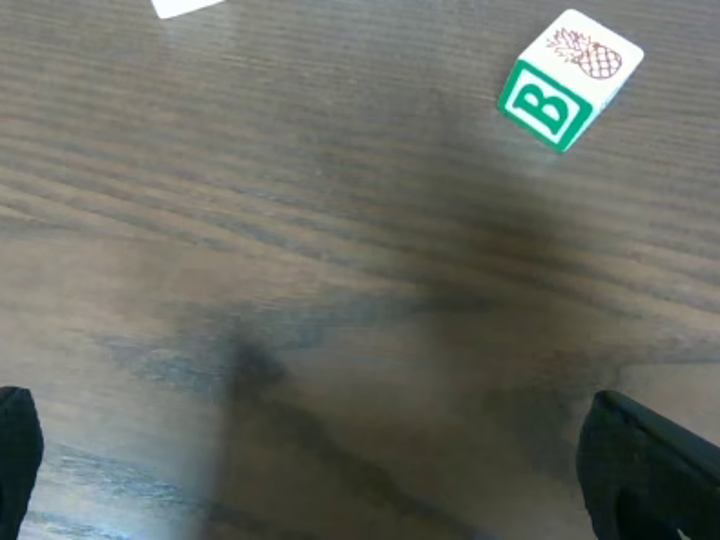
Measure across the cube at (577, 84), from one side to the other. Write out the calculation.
Physical span: about 3.1 cm
Opposite edges: (529, 46), (605, 106)
Span in the image = sqrt((605 - 529)^2 + (106 - 46)^2) = 97 px
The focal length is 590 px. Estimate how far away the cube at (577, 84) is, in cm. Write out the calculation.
Depth = focal length * physical span / span in the image = 590 * 3.1 / 97 = 18.9 cm
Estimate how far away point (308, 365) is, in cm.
18.3
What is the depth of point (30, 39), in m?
0.243
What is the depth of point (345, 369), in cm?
18.2
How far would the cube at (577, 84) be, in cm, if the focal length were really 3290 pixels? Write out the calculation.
Depth = focal length * physical span / span in the image = 3290 * 3.1 / 97 = 105.1 cm
